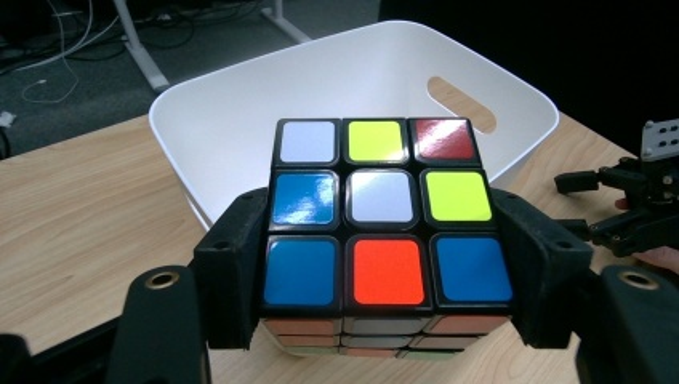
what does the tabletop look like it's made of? It looks like light wood or a wood-effect laminate.
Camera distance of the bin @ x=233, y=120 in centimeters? 27.8 cm
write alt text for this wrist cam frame A black gripper holds a scrambled Rubik's cube in front of a white bin on a wooden table.
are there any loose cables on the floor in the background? Yes, at the upper left.
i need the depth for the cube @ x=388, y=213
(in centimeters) 7.6 cm
